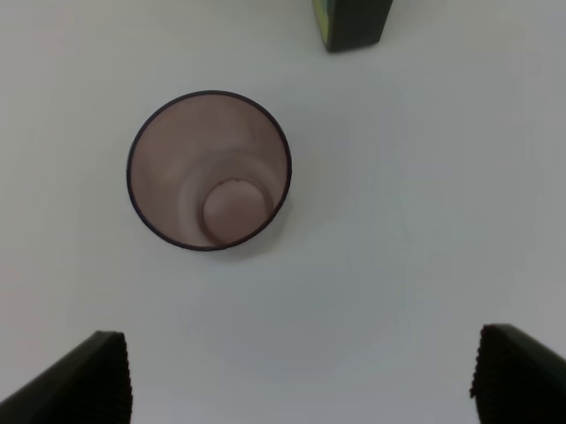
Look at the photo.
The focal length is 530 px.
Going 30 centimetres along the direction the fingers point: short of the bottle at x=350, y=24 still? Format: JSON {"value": false}
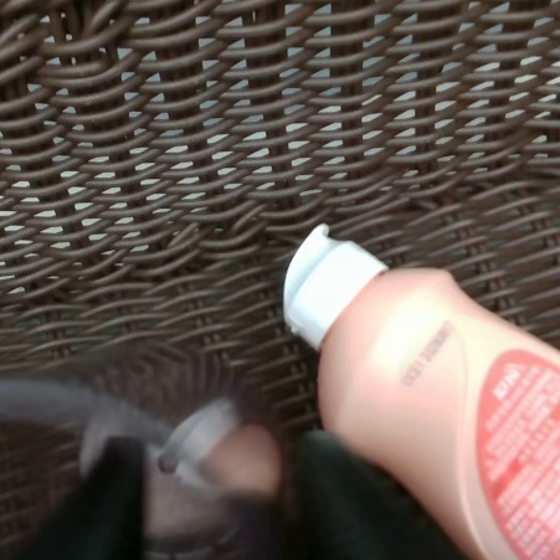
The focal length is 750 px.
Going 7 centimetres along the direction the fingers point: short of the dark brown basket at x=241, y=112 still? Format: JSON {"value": true}
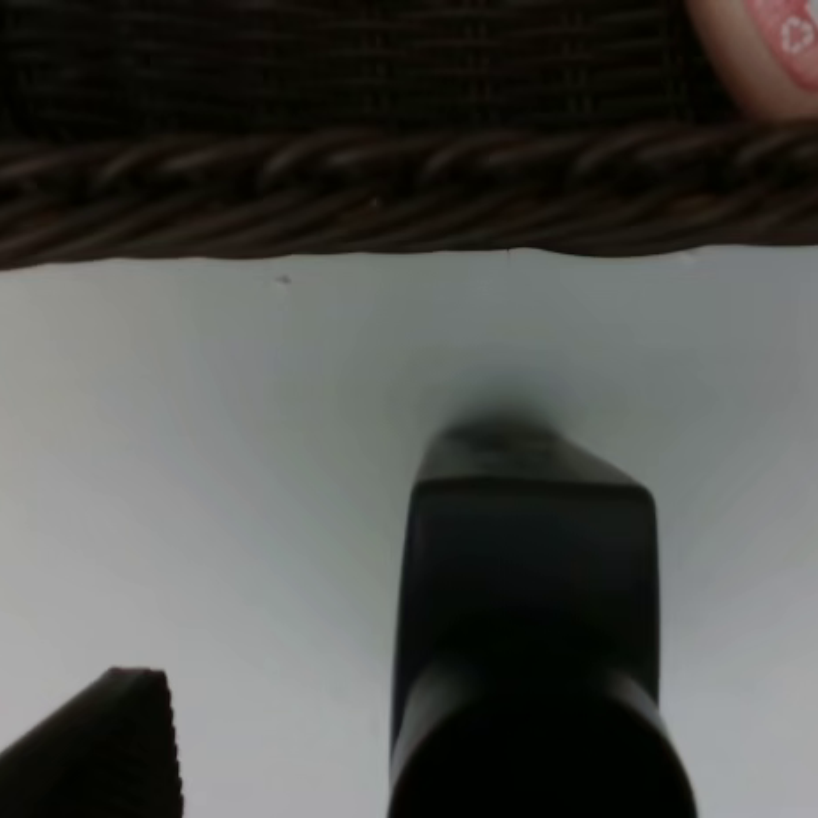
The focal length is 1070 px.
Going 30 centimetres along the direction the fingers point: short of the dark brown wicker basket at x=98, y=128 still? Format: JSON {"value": false}
